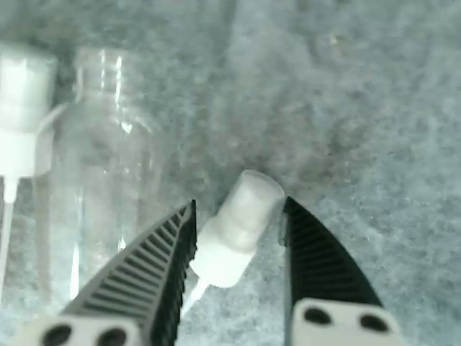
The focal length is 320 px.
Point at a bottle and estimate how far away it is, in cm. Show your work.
Location: (109, 154)
Endpoints: (50, 170), (150, 198)
Size in pixels = sqrt((150 - 50)^2 + (198 - 170)^2) = 104 px
True size: about 4.3 cm
Depth = focal length * true size / size in pixels = 320 * 4.3 / 104 = 13.2 cm
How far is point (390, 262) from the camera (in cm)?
14.3
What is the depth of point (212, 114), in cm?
12.3
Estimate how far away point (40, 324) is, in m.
0.074
